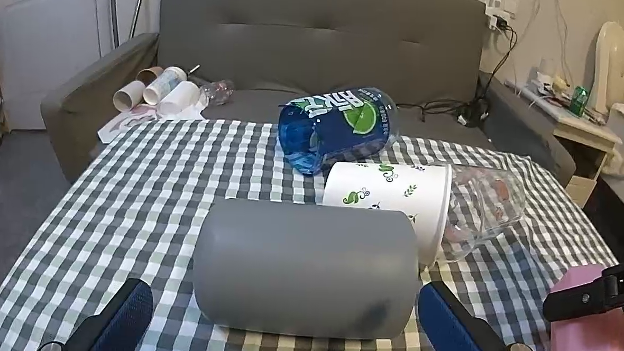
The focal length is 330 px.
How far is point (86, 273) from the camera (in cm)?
18.9
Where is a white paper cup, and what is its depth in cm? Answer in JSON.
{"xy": [389, 195], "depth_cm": 19.5}
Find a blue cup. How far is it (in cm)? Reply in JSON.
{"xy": [336, 126], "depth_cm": 27.7}
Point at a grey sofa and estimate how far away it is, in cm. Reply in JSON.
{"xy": [318, 39], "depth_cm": 98.8}
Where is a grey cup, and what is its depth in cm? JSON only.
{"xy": [305, 275], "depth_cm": 13.8}
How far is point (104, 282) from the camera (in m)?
0.186
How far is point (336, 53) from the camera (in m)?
1.003
